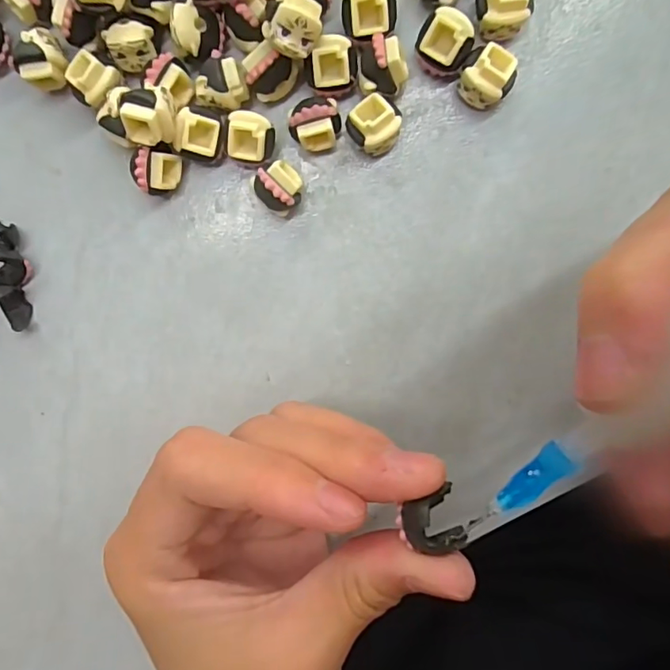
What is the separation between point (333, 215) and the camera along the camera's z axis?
0.568 ft

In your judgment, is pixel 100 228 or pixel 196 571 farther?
pixel 100 228

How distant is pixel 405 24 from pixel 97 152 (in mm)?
110

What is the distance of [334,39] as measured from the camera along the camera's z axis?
15.3cm

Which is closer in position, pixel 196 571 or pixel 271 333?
pixel 196 571

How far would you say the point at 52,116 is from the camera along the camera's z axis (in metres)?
0.171

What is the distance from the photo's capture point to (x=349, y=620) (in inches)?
4.73

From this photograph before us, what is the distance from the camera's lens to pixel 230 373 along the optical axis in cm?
18.2

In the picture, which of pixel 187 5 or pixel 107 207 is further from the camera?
pixel 107 207

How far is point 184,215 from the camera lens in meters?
0.174

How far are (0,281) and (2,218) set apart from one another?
0.074 feet

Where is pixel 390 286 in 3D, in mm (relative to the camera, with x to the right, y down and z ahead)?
(19, -17, 176)

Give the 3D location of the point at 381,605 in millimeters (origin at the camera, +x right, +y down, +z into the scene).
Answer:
(11, 62, 118)

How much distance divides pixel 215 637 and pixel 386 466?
68 millimetres

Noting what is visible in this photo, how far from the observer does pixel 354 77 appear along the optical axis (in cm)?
16.0

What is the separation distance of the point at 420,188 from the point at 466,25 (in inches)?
1.88

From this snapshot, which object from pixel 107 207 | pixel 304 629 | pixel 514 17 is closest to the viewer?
pixel 304 629

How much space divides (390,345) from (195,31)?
0.117 meters

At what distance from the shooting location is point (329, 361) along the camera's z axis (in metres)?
0.180

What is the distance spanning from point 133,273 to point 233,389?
5.3 centimetres

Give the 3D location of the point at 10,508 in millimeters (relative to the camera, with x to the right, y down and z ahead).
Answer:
(-123, 66, 191)

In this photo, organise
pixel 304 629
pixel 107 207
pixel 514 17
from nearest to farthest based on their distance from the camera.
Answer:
pixel 304 629 → pixel 514 17 → pixel 107 207

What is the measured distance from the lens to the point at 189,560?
130 millimetres
